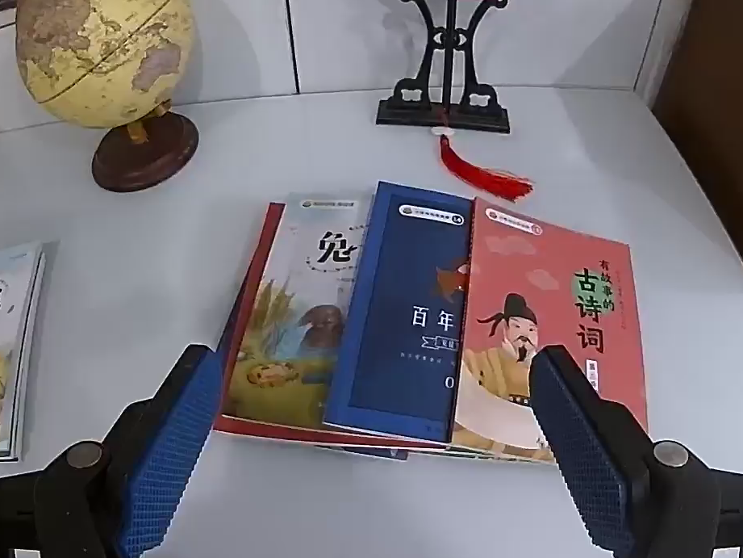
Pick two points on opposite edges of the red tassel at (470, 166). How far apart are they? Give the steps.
Physical size ≈ 10.3 cm
Edge pixels: (439, 149), (524, 196)
Apparent size = √((524 - 439)² + (196 - 149)²) = 97 px
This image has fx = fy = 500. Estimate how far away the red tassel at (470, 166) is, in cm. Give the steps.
Depth = focal length × physical size / apparent size = 500 × 10.3 / 97 = 53.1 cm
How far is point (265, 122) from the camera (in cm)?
58.0
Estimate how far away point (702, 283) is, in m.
0.408
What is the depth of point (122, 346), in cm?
37.9
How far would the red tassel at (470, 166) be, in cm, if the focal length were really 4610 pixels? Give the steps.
Depth = focal length × physical size / apparent size = 4610 × 10.3 / 97 = 489.5 cm
